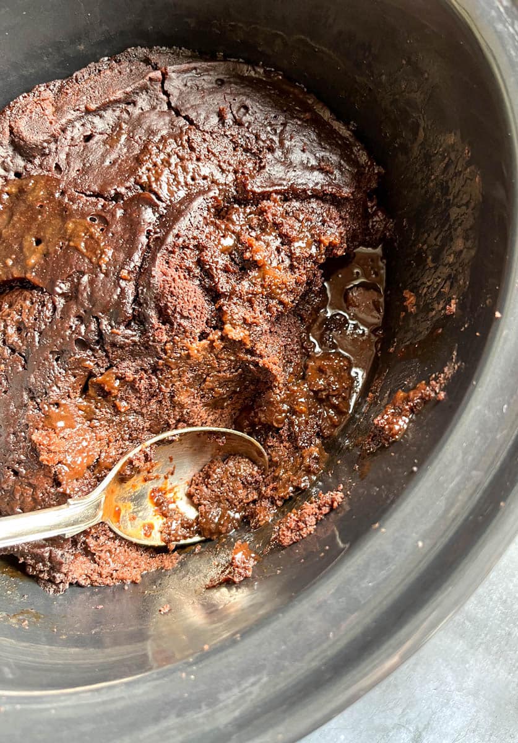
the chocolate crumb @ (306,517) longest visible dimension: 1.3 inches
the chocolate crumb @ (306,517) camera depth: 11.0 inches
